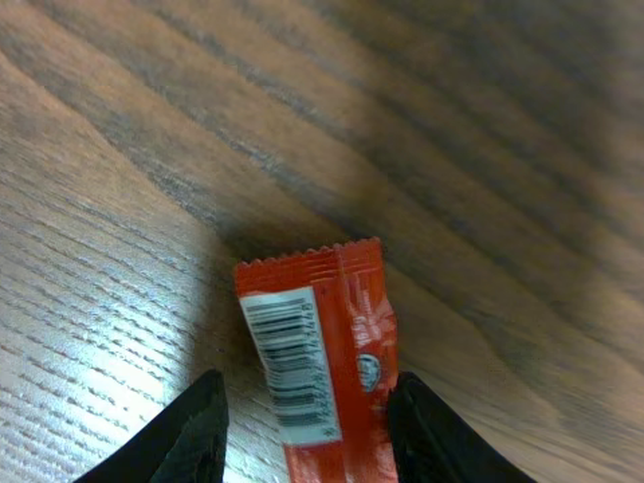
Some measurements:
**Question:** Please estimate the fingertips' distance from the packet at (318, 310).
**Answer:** I'd put it at 2.2cm.

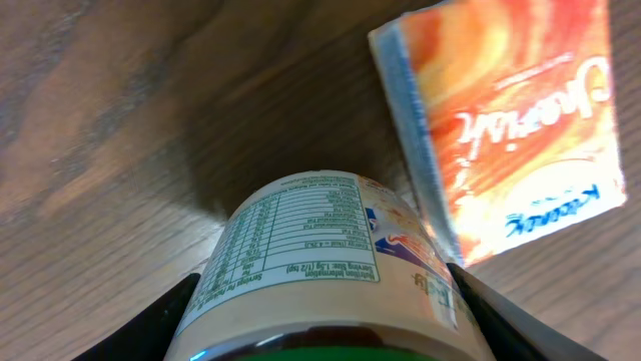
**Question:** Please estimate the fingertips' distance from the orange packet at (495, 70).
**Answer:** I'd put it at 8.7cm.

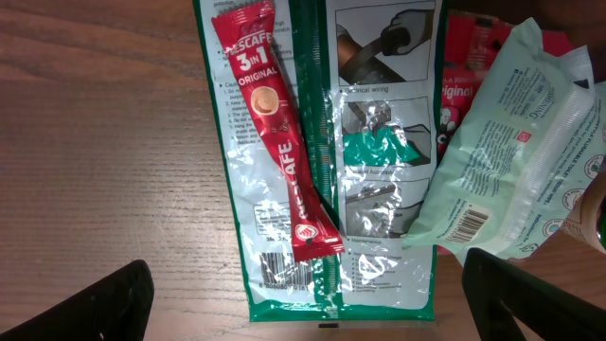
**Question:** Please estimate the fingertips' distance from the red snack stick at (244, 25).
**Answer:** I'd put it at 13.2cm.

